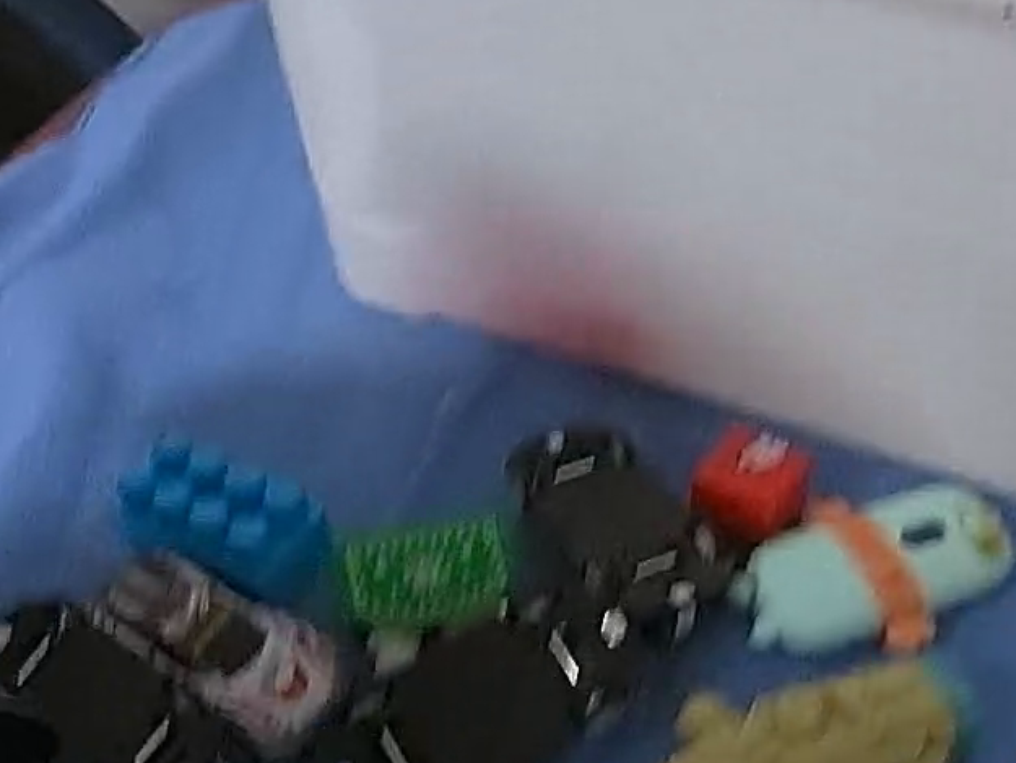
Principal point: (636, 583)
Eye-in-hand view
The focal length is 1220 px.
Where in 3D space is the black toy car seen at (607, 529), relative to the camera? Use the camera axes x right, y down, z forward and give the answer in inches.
(0.0, -0.2, 9.9)
